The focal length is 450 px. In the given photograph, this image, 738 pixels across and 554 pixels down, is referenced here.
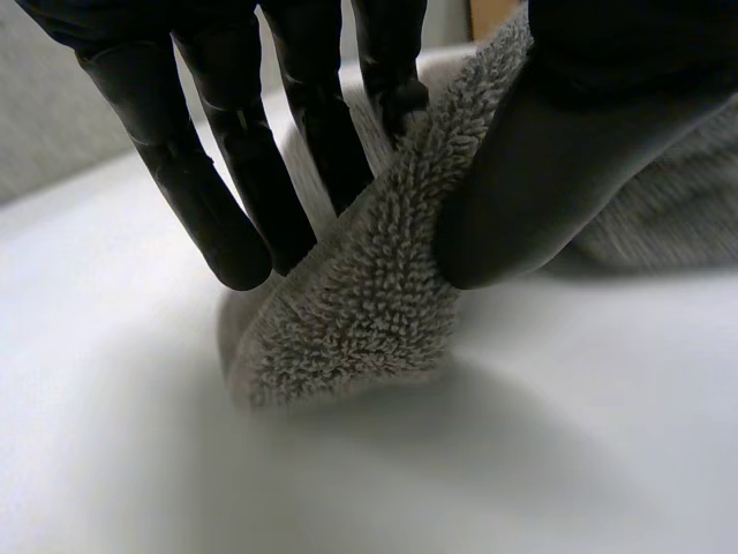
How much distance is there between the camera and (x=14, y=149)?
19.71 inches

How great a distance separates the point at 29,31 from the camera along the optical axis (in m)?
0.495

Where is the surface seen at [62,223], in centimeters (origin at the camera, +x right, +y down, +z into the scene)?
(-27.5, -5.2, 40.2)

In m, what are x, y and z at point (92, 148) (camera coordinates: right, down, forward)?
(-0.347, -0.166, 0.562)

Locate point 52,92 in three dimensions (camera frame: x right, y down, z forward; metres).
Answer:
(-0.368, -0.218, 0.520)

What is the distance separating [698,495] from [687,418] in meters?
0.028

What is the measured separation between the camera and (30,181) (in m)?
0.516

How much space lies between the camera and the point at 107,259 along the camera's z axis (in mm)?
321

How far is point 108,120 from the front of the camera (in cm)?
57.1

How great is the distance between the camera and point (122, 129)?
58.5 centimetres

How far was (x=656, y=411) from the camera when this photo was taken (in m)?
0.158

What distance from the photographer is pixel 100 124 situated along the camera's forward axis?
56.5cm

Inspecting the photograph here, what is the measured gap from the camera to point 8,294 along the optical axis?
0.307 metres

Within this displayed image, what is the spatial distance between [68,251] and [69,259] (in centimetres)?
1.7
